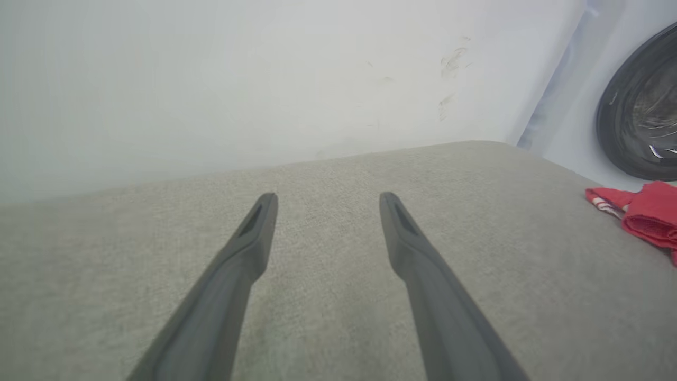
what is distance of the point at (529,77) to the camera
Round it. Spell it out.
seventy-seven centimetres
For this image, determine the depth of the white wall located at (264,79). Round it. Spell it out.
forty-three centimetres
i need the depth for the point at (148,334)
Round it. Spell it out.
thirteen centimetres
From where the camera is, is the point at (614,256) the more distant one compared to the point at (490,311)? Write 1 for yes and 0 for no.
1
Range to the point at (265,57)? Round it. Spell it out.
forty-two centimetres
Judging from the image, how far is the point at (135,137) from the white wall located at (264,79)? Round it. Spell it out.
twenty-two centimetres
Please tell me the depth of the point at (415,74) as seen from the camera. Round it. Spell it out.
fifty-eight centimetres
